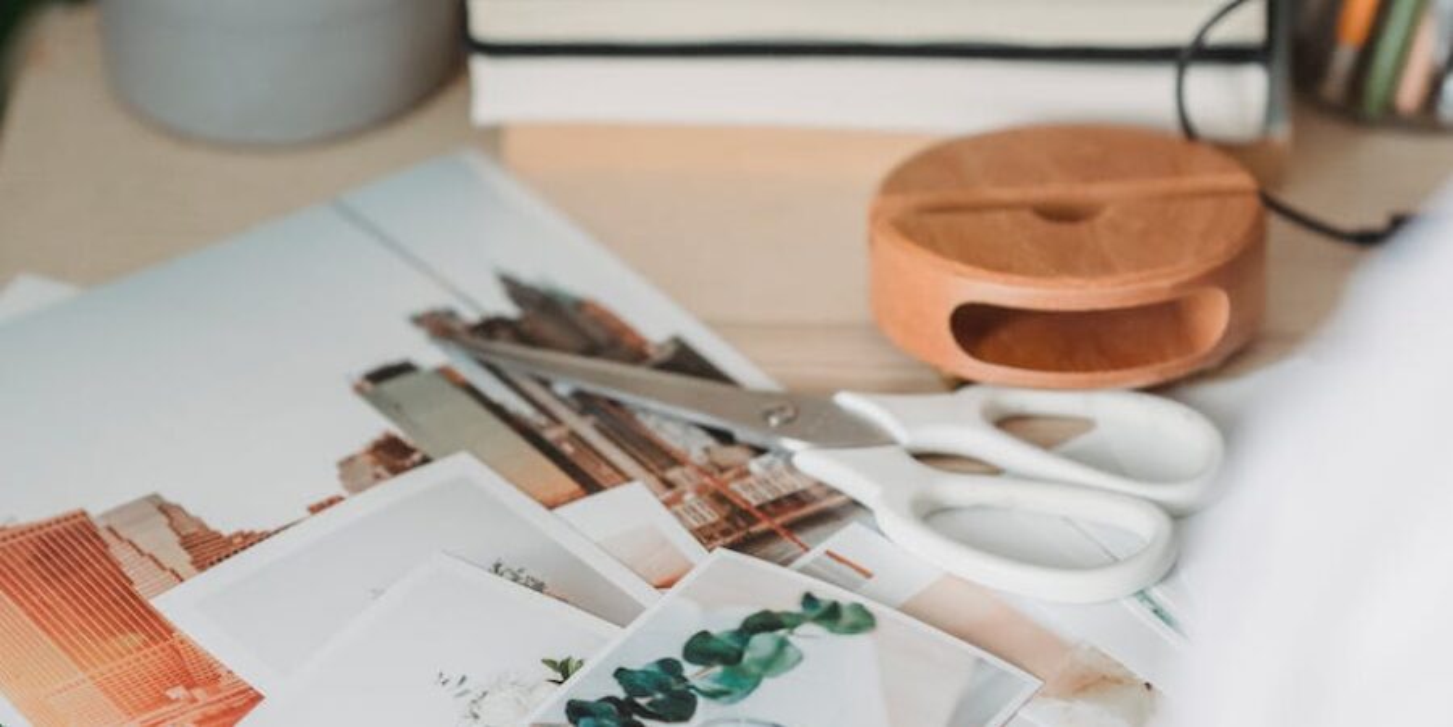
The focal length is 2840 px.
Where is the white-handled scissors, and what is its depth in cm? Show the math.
Position in the image: (950, 428)
Edge pixels: (459, 344), (1195, 506)
Size in pixels = √((1195 - 459)² + (506 - 344)²) = 754 px
Real size ≈ 19.1 cm
Depth = focal length · real size / size in pixels = 2840 · 19.1 / 754 = 71.9 cm
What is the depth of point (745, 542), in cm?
70.4
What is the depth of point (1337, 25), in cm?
85.0
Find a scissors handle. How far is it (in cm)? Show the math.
Position in the image: (1129, 416)
Edge pixels: (835, 399), (1222, 458)
Size in pixels = √((1222 - 835)² + (458 - 399)²) = 391 px
Real size ≈ 10.0 cm
Depth = focal length · real size / size in pixels = 2840 · 10.0 / 391 = 72.6 cm
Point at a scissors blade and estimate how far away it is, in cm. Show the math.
Position in the image: (693, 396)
Edge pixels: (448, 338), (893, 441)
Size in pixels = √((893 - 448)² + (441 - 338)²) = 457 px
Real size ≈ 11.9 cm
Depth = focal length · real size / size in pixels = 2840 · 11.9 / 457 = 74.0 cm
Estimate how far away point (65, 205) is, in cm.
83.5
